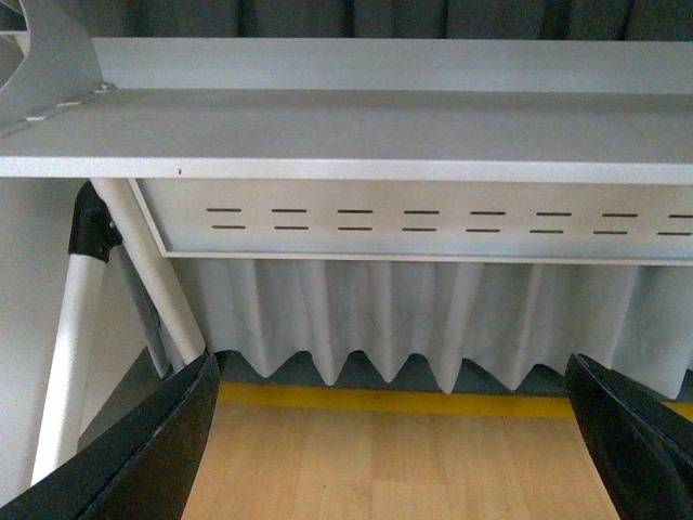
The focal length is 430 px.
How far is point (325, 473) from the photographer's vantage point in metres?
0.717

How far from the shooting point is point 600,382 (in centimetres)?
8.6

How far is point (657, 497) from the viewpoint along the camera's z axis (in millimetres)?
73

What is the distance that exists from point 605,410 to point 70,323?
0.565 meters

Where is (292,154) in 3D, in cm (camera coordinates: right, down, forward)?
(-4.9, -10.2, 39.6)

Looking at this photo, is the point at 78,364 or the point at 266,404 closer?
the point at 78,364

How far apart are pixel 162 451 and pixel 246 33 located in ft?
1.989

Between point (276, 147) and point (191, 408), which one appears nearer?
point (191, 408)

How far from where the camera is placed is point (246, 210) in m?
0.558

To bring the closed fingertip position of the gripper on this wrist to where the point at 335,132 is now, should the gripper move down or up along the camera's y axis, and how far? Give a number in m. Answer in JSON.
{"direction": "up", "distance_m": 0.158}

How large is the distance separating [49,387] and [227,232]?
0.264 metres

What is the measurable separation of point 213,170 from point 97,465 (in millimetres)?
360

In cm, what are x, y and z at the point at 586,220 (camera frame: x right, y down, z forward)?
(31.5, -6.0, 56.3)

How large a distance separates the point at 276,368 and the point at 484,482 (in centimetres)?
40.1

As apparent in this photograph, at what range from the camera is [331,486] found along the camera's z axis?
693 mm

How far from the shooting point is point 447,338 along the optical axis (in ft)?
2.352

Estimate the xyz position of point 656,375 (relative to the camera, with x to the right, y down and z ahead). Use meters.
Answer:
(0.483, 0.170, 0.666)

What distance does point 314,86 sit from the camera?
0.491m

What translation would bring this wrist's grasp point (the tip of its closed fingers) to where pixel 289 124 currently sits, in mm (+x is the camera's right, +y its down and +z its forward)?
(-70, -174, 362)

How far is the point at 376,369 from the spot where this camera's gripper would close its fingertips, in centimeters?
75.9

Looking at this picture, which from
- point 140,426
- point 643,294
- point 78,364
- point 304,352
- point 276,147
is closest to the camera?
point 140,426

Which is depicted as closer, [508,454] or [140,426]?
[140,426]

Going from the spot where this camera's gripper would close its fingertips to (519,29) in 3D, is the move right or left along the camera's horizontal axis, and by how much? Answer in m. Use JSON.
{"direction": "right", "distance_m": 0.209}

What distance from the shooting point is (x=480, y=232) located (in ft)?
1.876

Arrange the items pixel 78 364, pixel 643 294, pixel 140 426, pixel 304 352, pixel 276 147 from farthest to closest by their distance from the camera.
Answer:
pixel 304 352, pixel 643 294, pixel 78 364, pixel 276 147, pixel 140 426

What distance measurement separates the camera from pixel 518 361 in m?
0.735

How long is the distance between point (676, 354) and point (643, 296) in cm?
9.8
